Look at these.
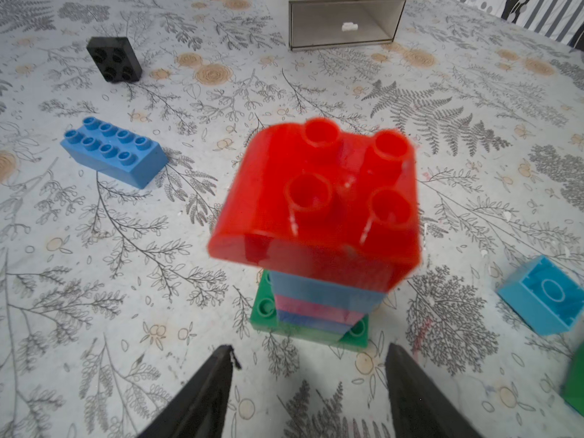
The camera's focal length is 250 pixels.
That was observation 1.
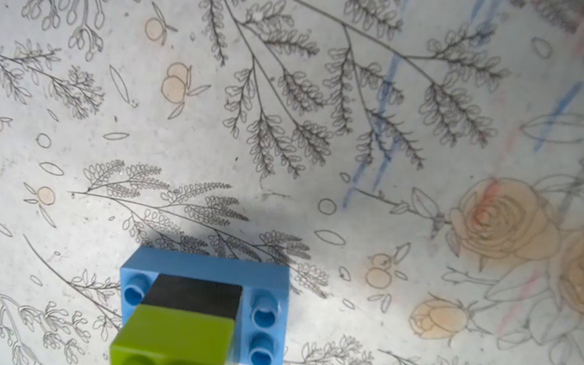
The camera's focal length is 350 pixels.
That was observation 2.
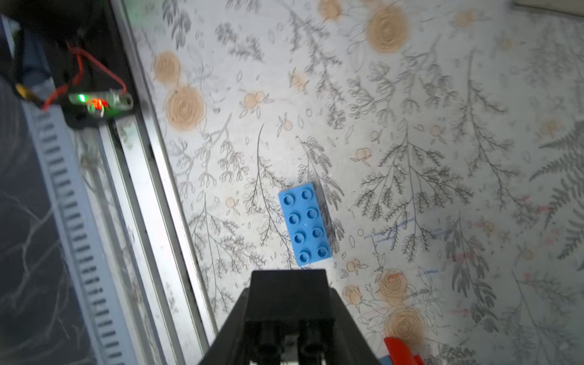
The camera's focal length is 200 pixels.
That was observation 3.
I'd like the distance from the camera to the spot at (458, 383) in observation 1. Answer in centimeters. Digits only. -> 13.2
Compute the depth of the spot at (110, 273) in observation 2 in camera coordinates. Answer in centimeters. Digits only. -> 14.3
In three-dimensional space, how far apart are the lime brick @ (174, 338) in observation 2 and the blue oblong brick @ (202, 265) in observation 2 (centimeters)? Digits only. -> 4.0
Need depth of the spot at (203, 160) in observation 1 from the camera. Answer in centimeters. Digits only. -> 21.6
